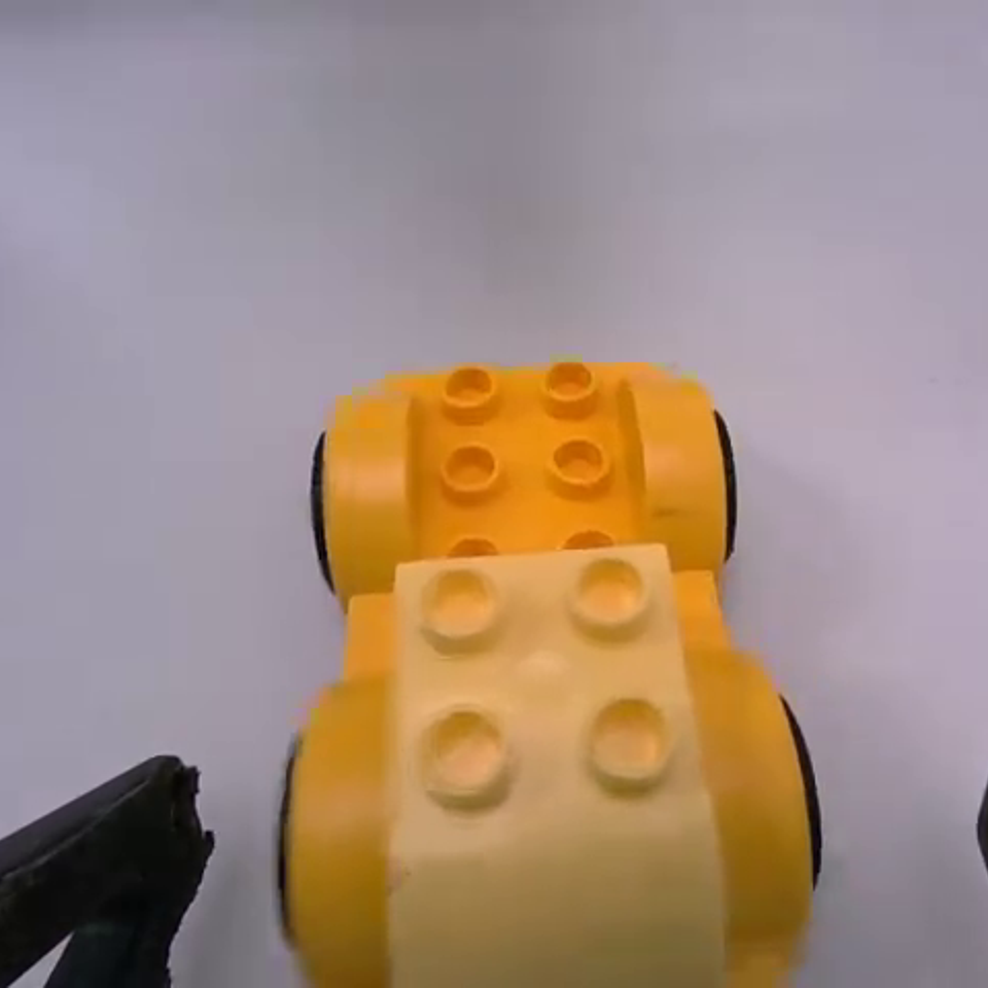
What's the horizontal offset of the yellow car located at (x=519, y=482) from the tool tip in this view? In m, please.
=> 0.011 m to the left
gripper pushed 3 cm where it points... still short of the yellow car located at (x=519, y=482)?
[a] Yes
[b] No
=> [a] Yes
